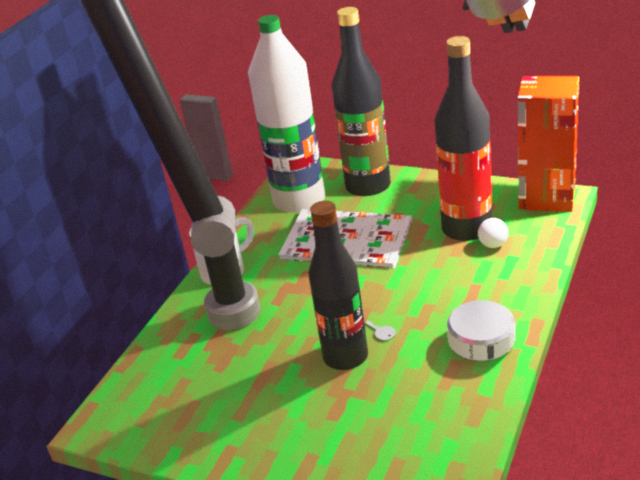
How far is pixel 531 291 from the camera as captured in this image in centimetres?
126.8

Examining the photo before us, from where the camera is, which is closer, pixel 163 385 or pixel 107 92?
pixel 163 385

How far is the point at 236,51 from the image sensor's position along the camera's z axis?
4095mm

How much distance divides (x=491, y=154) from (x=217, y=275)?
2.044 m

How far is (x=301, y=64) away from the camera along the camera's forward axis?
4.544 ft

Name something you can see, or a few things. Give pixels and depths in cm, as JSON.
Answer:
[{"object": "bottle", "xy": [462, 149], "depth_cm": 128.9}, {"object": "book", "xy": [358, 236], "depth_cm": 140.9}]

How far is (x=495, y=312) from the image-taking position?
1.190 metres

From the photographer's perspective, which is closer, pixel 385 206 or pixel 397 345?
pixel 397 345

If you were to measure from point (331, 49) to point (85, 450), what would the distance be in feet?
10.036

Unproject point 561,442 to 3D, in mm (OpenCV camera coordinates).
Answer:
(544, 456, 2102)

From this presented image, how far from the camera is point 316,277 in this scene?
111.7cm

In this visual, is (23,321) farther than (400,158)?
No

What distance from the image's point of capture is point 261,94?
1.387 m

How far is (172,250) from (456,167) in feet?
2.540

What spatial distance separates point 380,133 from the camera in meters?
1.459

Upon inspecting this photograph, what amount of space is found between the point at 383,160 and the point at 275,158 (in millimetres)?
175

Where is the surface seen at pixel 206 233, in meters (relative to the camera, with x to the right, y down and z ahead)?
(-0.145, -0.008, 1.192)

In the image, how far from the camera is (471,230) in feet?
4.489
